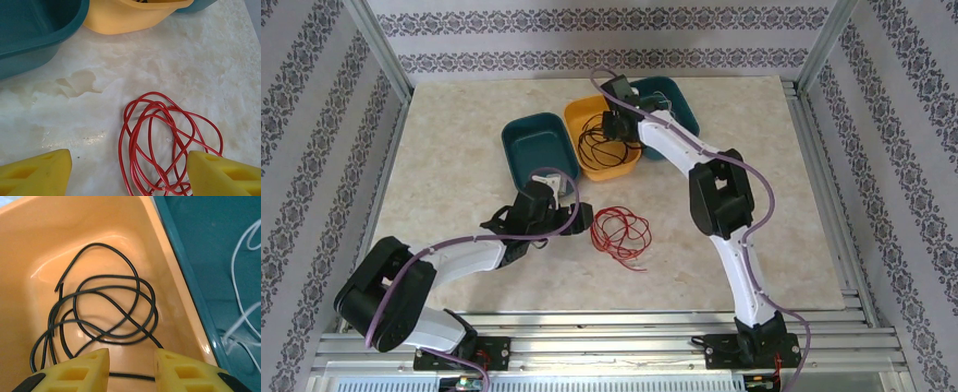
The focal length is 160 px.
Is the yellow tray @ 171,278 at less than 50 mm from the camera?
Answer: no
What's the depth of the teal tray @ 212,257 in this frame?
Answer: 150 mm.
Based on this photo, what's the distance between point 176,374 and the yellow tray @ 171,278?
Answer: That's roughly 56 mm.
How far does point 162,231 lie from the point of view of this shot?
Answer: Roughly 99 mm from the viewpoint.
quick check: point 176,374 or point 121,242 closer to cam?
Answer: That's point 176,374.
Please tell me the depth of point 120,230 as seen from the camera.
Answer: It's about 162 mm away.
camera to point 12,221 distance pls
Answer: Estimated at 131 mm.
